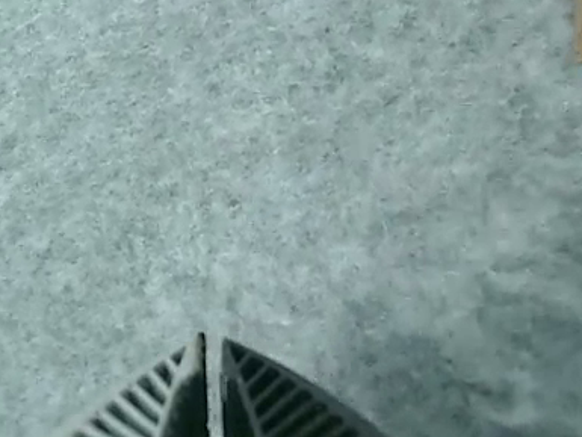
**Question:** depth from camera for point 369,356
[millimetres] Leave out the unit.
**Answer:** 180

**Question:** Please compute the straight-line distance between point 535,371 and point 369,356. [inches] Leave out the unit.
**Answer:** 1.6

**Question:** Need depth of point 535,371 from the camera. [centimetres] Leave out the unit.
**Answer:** 17.0

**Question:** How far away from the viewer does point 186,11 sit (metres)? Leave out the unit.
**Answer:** 0.250

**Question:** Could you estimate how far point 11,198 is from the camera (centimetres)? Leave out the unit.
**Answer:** 23.2

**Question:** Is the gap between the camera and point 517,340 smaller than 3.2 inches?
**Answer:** no

